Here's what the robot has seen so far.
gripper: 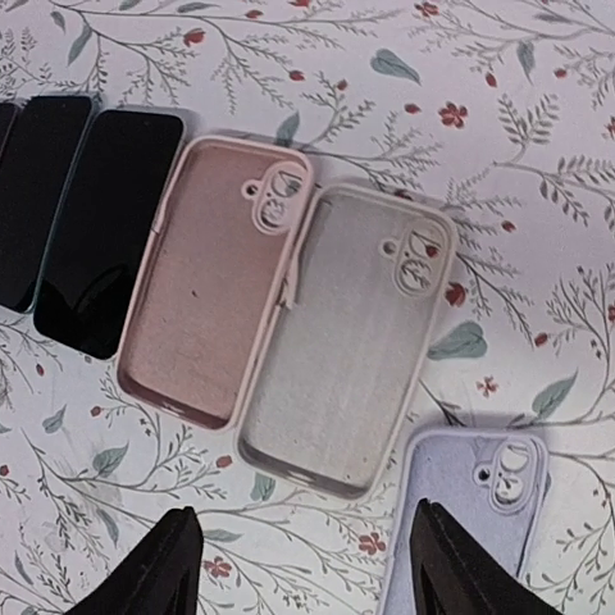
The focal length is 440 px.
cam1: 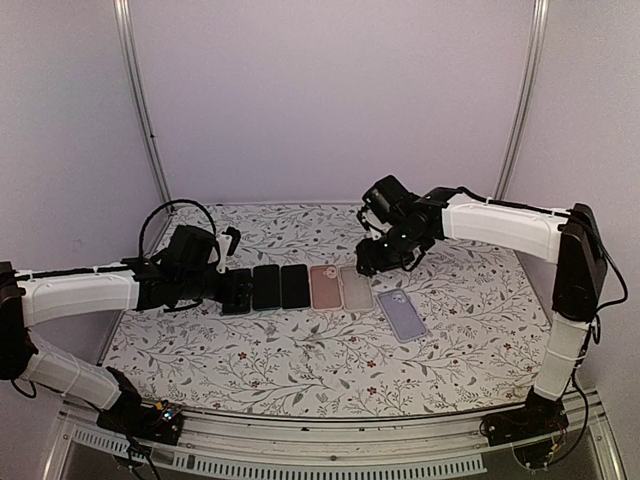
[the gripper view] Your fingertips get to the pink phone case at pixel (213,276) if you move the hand 1.8 inches left, 0.2 inches up and 5.8 inches forward.
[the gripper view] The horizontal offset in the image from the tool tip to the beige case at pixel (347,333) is 0.9 inches right.
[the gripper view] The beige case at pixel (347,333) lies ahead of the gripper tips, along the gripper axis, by 5.0 inches.
